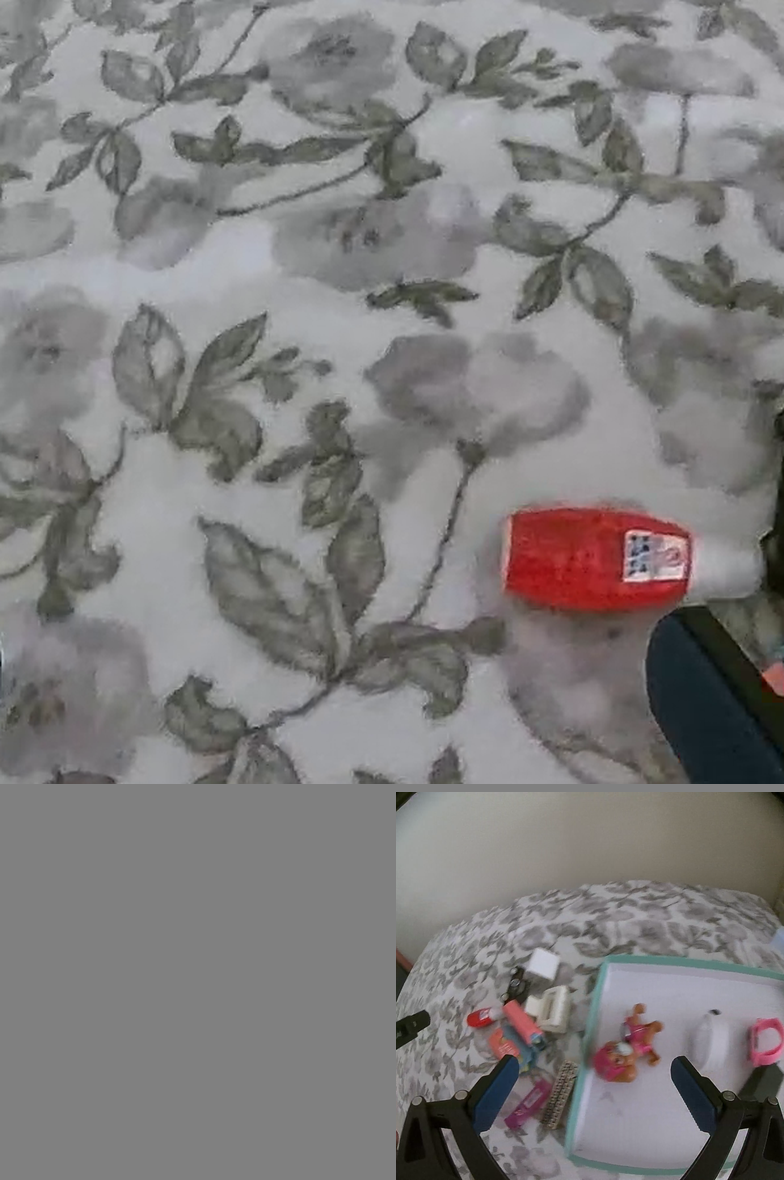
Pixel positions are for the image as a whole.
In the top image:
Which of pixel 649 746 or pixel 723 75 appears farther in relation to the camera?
pixel 723 75

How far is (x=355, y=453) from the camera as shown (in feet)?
0.810

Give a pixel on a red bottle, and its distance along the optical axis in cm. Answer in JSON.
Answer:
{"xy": [598, 556], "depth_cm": 20.7}

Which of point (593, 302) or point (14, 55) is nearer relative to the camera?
point (593, 302)

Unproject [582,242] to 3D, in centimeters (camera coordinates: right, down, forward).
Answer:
(6.8, -5.3, 27.9)

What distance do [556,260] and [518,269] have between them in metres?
0.014

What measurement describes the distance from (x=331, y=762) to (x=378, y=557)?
0.061 meters

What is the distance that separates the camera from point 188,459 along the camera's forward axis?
25.0cm

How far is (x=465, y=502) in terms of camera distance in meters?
0.237

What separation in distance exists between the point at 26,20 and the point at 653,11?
0.342 metres

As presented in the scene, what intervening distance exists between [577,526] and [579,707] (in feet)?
0.165

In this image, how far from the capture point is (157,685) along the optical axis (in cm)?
21.5

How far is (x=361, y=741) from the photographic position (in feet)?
0.672

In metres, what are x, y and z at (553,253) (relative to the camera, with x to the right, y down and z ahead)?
(0.057, -0.048, 0.277)

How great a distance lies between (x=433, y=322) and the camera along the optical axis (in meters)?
0.268

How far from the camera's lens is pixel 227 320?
0.272 metres

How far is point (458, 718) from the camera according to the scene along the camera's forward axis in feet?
0.677

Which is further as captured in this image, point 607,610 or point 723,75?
point 723,75
